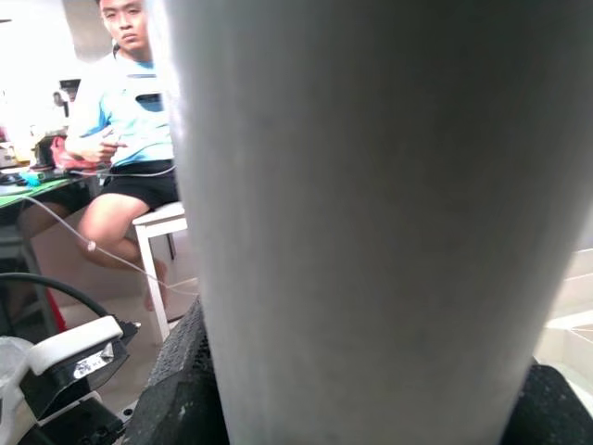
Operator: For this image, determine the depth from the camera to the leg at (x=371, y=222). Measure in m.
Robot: 0.042 m.
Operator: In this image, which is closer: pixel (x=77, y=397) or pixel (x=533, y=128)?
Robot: Pixel (x=533, y=128).
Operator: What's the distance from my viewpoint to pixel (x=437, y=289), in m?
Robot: 0.045 m.
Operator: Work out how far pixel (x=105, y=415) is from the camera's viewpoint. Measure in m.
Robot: 0.226 m.
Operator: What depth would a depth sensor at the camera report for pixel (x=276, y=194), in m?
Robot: 0.043 m.
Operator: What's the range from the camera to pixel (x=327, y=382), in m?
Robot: 0.053 m.
